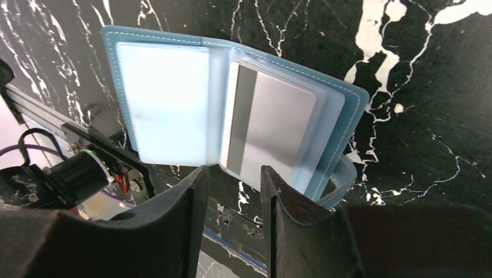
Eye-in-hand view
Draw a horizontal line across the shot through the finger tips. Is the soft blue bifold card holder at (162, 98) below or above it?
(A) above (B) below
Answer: A
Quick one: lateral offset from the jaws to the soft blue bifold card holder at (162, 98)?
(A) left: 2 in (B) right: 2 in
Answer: A
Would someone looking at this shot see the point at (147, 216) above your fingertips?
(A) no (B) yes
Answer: A
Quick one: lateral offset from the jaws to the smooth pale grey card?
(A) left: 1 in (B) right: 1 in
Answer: B
